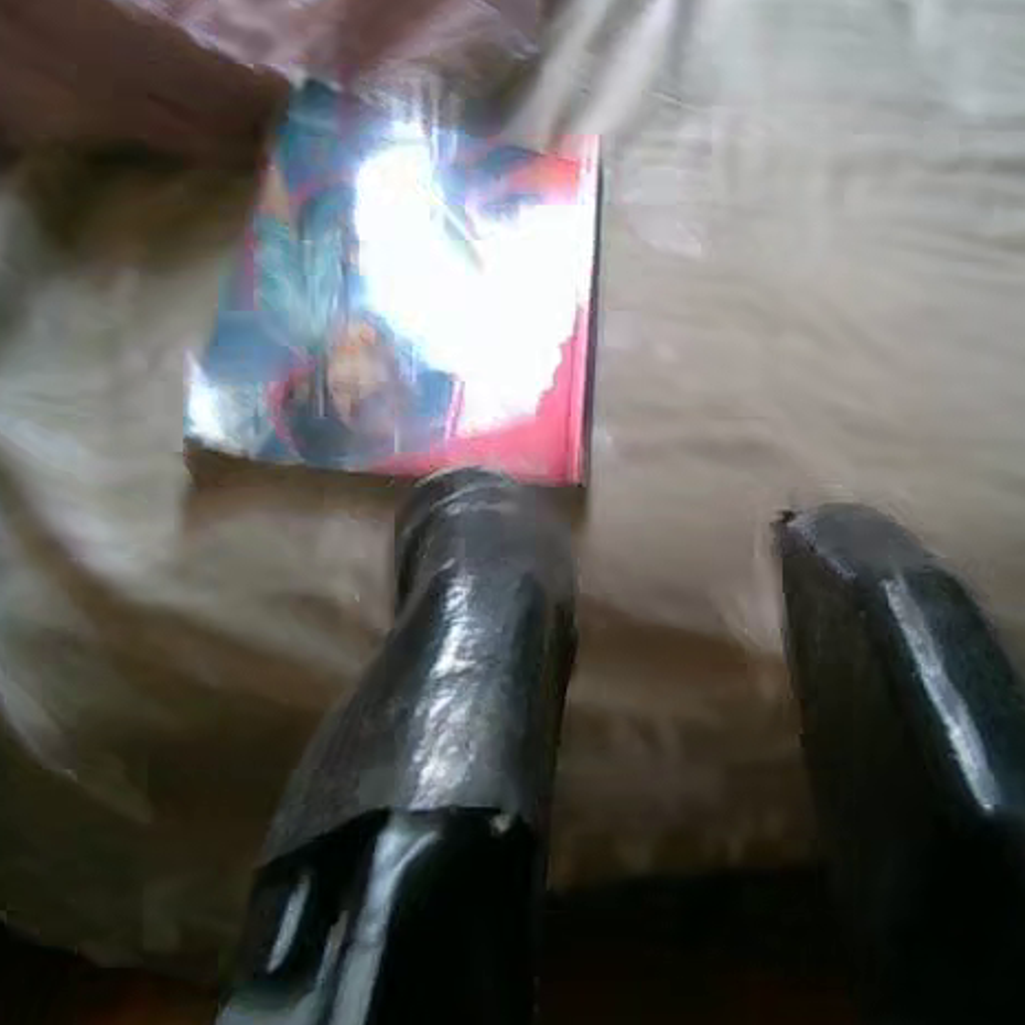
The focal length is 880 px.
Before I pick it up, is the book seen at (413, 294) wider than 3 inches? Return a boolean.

True

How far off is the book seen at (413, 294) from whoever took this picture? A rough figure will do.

38 centimetres.

